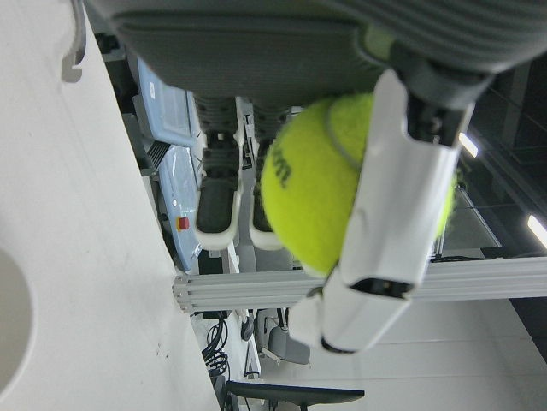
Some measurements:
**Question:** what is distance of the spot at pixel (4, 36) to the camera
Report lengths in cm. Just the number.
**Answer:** 35.0

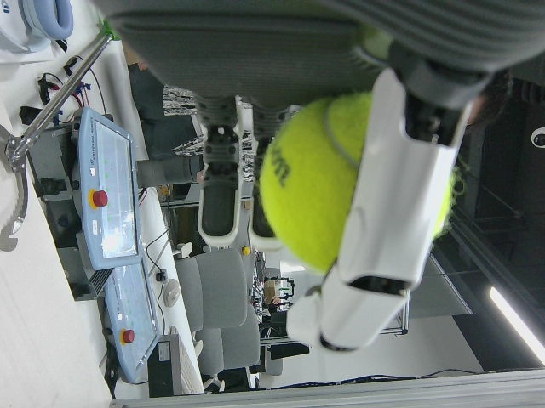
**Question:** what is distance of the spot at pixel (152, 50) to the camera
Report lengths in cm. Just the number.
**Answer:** 8.7

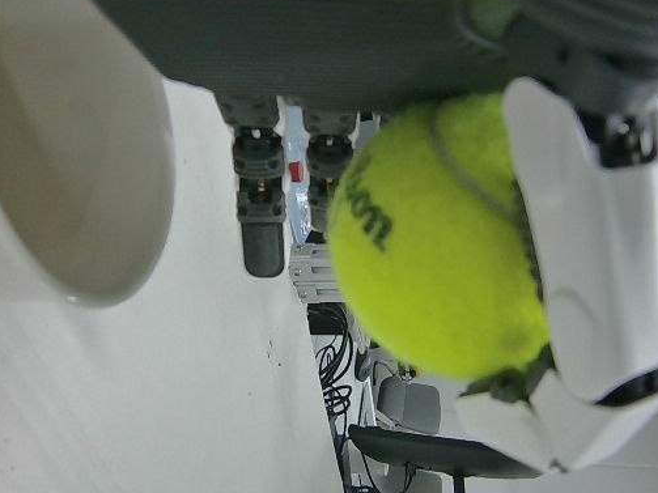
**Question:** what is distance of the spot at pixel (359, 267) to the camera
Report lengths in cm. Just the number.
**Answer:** 11.2

